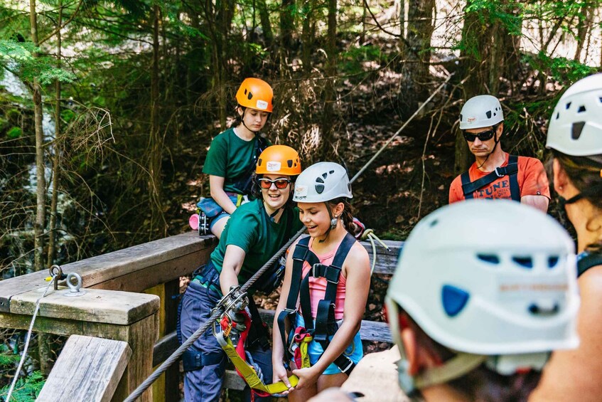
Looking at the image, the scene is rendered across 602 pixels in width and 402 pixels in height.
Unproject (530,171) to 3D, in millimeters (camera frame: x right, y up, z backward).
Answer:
(1714, 218, -3746)

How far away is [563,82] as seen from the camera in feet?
15.2

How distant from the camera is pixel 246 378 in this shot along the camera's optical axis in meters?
3.21

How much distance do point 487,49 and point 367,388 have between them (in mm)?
4877

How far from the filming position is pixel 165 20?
693 centimetres

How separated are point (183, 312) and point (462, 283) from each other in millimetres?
3180

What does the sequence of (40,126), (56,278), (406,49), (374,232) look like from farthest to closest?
1. (374,232)
2. (406,49)
3. (40,126)
4. (56,278)

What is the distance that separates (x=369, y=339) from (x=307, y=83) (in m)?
3.31

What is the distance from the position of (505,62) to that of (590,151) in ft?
17.4

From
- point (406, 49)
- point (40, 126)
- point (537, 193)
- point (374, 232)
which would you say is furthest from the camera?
point (374, 232)

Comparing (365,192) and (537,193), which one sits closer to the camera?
(537,193)

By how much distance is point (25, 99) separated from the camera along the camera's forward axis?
635 centimetres

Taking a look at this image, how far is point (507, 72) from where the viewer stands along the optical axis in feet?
24.5

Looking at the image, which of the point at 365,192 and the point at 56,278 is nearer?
the point at 56,278

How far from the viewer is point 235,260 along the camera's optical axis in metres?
3.47

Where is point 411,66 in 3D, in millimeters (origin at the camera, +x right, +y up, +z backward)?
(1644, 1992, -7441)

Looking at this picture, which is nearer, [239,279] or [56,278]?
[56,278]

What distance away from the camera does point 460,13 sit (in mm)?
4512

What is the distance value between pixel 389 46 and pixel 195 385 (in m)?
7.51

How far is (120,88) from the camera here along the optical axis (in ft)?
24.0

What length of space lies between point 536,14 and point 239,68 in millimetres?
4655

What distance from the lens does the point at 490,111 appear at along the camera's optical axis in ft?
13.0

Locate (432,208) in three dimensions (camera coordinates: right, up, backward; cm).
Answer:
(200, -11, -763)
